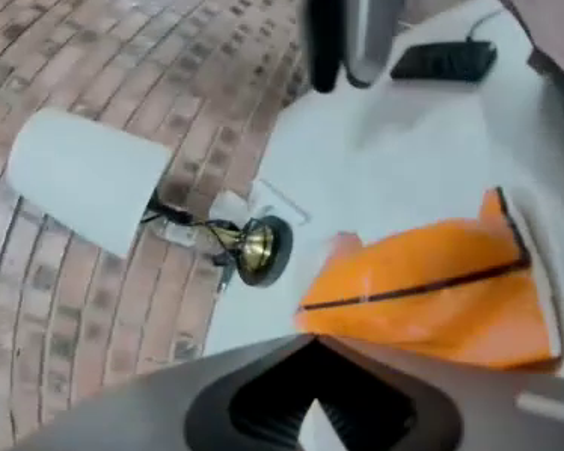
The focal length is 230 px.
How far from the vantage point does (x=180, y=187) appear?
48.7 cm

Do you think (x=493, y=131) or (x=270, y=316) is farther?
(x=270, y=316)

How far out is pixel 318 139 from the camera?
1.110 ft

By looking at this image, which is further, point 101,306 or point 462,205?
point 101,306

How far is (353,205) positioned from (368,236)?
1.70 inches

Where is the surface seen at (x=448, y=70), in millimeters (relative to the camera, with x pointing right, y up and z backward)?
(193, 186, -196)

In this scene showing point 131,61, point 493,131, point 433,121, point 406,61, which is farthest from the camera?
point 131,61

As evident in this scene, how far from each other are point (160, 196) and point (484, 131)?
1.769 feet

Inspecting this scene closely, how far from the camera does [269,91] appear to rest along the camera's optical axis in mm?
703

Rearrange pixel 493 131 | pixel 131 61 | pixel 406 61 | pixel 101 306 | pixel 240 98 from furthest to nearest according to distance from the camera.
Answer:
pixel 240 98 → pixel 131 61 → pixel 101 306 → pixel 406 61 → pixel 493 131

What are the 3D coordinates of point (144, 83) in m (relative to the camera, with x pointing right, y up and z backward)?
(-0.331, 0.332, -0.449)

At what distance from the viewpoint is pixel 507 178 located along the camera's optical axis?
13.3cm

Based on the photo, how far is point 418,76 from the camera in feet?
0.748

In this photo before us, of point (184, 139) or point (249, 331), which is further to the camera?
point (184, 139)

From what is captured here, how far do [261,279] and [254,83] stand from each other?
0.637 meters

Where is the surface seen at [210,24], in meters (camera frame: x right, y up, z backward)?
(-0.242, 0.641, -0.580)

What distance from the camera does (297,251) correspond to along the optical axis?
301 millimetres

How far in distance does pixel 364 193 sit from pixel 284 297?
0.553ft

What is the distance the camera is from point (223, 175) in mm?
562

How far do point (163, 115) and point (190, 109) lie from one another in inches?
2.93

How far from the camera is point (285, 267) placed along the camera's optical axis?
31.0 cm

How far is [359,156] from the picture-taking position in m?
0.263

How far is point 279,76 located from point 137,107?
526 millimetres
